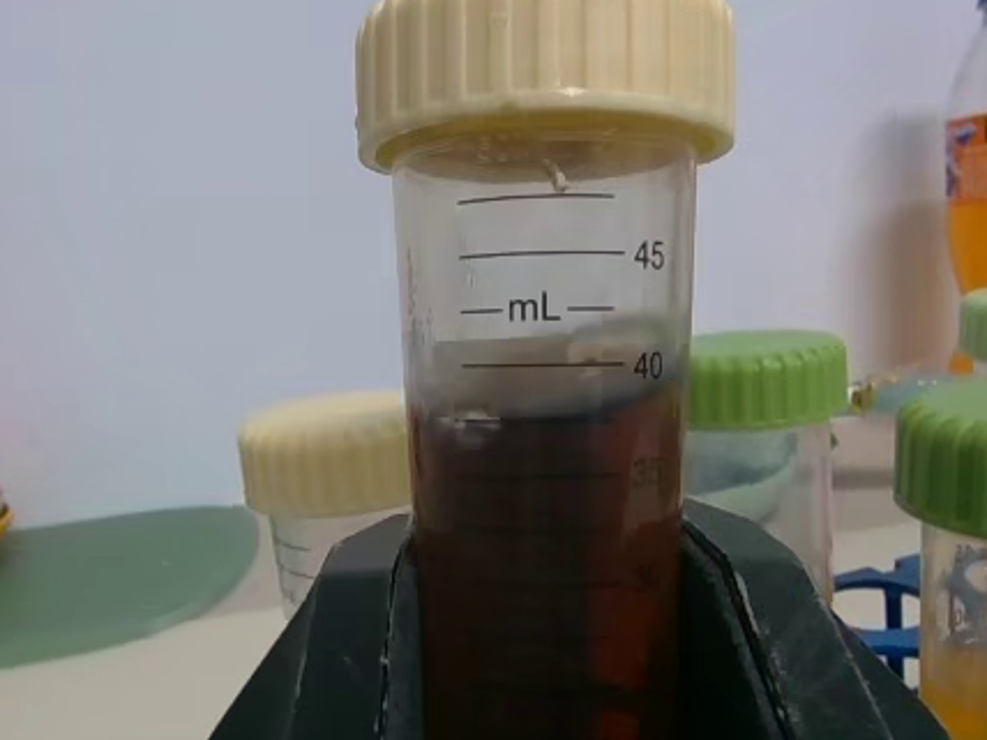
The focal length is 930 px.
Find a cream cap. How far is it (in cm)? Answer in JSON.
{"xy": [549, 33], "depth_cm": 6.7}
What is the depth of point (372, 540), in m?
0.088
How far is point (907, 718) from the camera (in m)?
0.061
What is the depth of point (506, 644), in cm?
7.9
